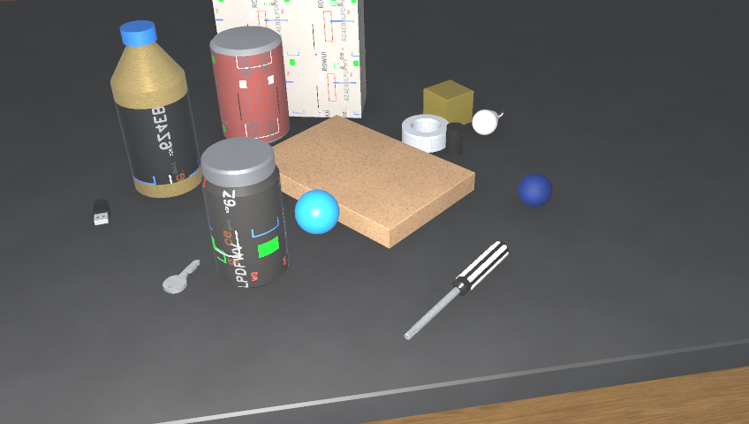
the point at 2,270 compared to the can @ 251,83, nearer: point at 2,270
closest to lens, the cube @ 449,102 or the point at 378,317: point at 378,317
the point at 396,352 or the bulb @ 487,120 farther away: bulb @ 487,120
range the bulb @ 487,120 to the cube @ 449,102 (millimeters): 45
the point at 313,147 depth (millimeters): 754
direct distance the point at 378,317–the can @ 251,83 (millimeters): 308
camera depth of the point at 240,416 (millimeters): 501
